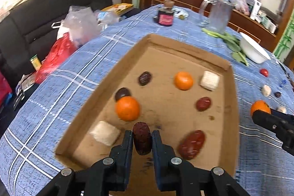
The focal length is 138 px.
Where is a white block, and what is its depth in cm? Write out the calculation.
Location: (105, 133)
Edge pixels: (94, 126), (116, 140)
Size in pixels = sqrt((116 - 94)^2 + (140 - 126)^2) = 26 px
True size ≈ 3.1 cm
Depth = focal length * true size / size in pixels = 138 * 3.1 / 26 = 16.5 cm
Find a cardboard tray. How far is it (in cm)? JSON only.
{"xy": [187, 52], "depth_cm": 28.7}
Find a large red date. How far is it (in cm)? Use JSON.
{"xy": [192, 144], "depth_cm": 15.4}
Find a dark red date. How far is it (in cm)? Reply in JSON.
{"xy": [142, 140], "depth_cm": 11.2}
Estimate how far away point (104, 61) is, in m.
0.270
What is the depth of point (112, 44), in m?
0.305
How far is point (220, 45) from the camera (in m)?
0.372
